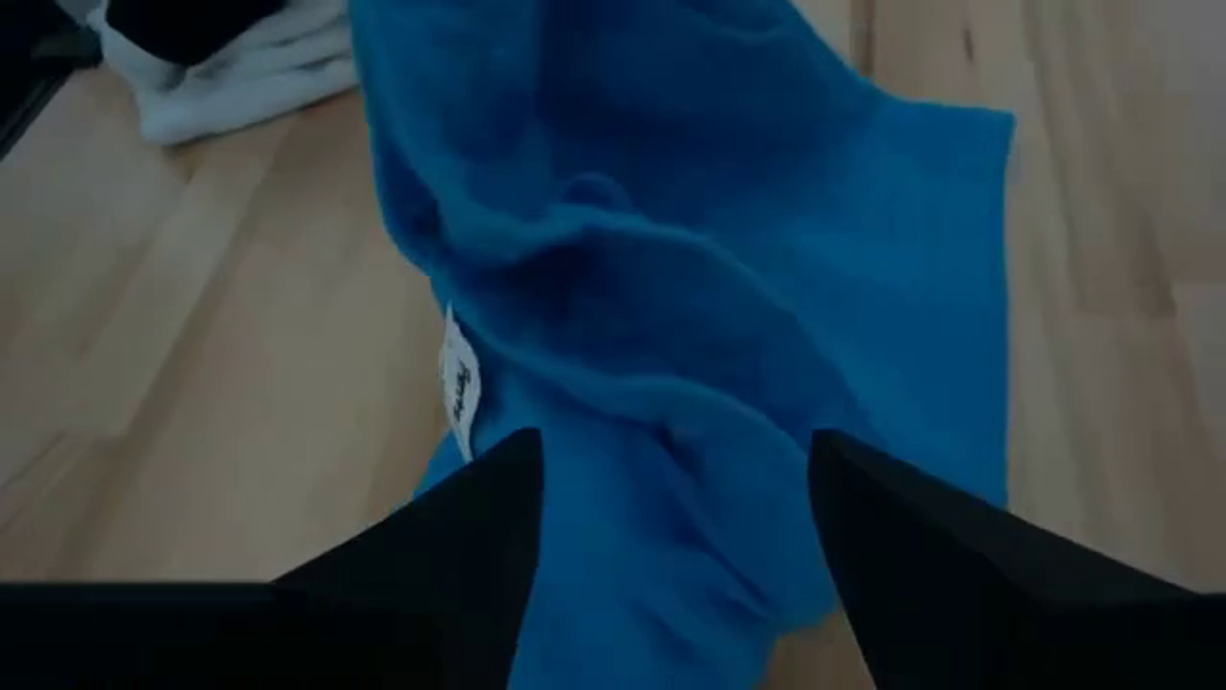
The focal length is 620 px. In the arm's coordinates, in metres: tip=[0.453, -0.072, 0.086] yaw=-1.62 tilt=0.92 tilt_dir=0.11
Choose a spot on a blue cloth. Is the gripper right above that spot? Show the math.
Blue cloth: at (721, 192)
Where the gripper would land: (700, 545)
Error right in the image ≈ 0.017 m
Error up in the image ≈ 0.126 m
Image right, in the arm's axes = (cos(yaw), sin(yaw)) = (cos(-1.62), sin(-1.62)) = (-0.049, -0.999)
Image up, in the arm's axes = (-sin(yaw), cos(yaw)) = (0.999, -0.049)
Move = error right × image right + error up × image up = 0.017 × (-0.049, -0.999) + 0.126 × (0.999, -0.049) = (0.125, -0.023) m
Goal = tip + move = (0.453, -0.072) + (0.125, -0.023) = (0.578, -0.095) m
Length of the move = √(0.125² + (-0.023)²) = 0.127 m
Lined up (within 0.02 m)? 0.127 ≥ 0.02, so no
